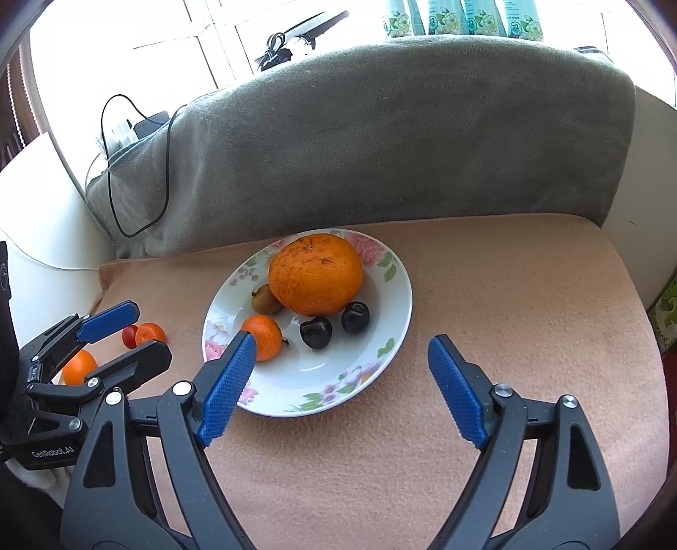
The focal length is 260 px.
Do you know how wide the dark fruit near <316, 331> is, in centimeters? Approximately 2.4 centimeters
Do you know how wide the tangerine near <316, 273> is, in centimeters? Approximately 7.0 centimeters
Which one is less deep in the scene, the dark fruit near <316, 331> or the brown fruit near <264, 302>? The dark fruit
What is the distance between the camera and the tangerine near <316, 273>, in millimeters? Approximately 180 millimeters
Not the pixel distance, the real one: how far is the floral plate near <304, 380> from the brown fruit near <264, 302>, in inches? Approximately 3.1 inches
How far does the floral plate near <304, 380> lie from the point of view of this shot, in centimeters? Approximately 17.4 centimeters
